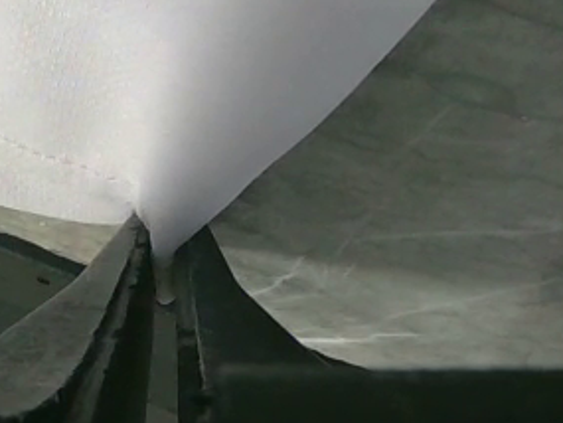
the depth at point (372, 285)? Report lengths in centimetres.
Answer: 15.4
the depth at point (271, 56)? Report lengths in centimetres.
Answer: 9.9
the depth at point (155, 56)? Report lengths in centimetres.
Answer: 10.4
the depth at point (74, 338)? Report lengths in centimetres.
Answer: 8.7
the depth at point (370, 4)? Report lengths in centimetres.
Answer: 9.0
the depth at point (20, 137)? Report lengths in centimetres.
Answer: 12.5
